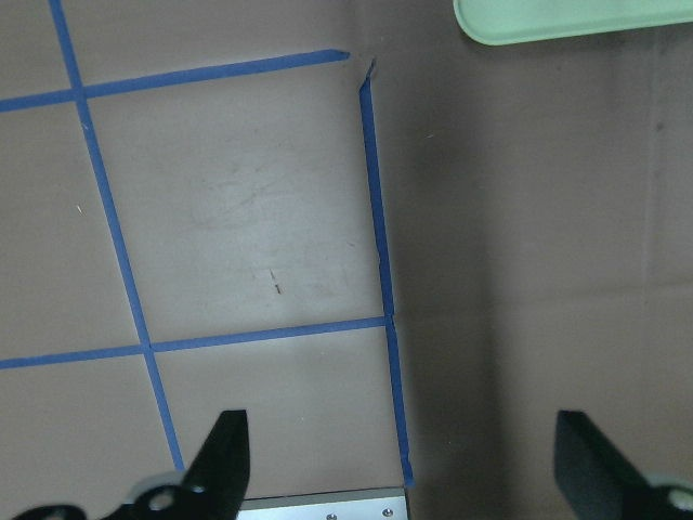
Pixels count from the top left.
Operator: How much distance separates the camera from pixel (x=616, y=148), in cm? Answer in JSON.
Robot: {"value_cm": 43.5}
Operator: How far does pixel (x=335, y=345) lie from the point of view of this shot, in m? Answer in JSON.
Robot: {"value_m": 0.492}
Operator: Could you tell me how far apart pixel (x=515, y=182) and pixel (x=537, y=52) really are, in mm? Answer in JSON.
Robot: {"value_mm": 106}
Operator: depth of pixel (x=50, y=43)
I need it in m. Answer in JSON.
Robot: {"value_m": 0.410}
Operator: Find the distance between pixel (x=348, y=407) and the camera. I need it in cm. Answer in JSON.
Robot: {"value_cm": 51.4}
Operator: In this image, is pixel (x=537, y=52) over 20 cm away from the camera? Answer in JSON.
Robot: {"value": true}
